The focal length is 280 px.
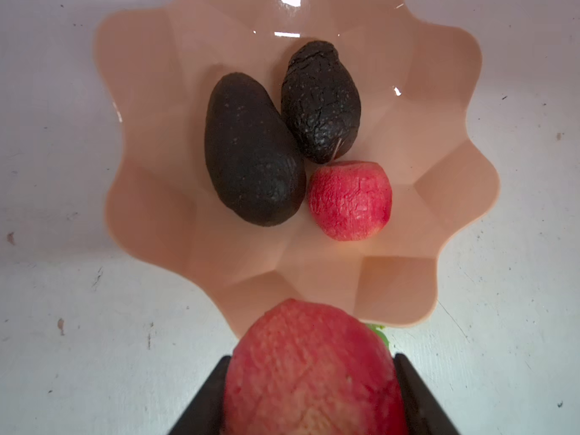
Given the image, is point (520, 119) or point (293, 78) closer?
point (293, 78)

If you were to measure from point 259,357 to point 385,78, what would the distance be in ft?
0.761

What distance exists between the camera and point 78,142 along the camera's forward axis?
21.2 centimetres

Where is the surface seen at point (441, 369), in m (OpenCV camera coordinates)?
(0.135, 0.125, 0.245)

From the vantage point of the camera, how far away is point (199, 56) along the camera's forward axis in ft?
0.646

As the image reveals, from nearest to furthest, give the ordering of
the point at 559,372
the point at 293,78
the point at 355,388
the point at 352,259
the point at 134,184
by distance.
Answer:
1. the point at 355,388
2. the point at 134,184
3. the point at 293,78
4. the point at 352,259
5. the point at 559,372

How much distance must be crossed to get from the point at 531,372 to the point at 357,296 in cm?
21.5

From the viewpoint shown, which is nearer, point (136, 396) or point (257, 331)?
point (257, 331)

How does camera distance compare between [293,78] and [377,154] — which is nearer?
[293,78]

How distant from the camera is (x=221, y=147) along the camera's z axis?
0.584 feet

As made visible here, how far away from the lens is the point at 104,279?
8.19 inches

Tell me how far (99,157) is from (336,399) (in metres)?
0.221

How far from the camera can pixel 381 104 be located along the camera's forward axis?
0.242 metres

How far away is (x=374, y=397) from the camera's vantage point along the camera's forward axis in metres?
0.074

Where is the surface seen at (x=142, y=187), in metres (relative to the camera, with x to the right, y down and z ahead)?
(-0.086, -0.017, 0.172)

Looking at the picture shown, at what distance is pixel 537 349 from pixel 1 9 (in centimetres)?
51.4

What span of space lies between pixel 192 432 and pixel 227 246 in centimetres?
12.8

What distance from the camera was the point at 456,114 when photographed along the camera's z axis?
21.8 cm

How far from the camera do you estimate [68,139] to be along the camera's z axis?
0.691ft

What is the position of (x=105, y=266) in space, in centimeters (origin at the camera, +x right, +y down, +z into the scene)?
(-12.9, 3.2, 20.9)

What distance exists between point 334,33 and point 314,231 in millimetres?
149

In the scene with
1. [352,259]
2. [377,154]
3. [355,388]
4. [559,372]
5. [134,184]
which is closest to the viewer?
[355,388]

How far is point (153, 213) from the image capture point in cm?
17.0
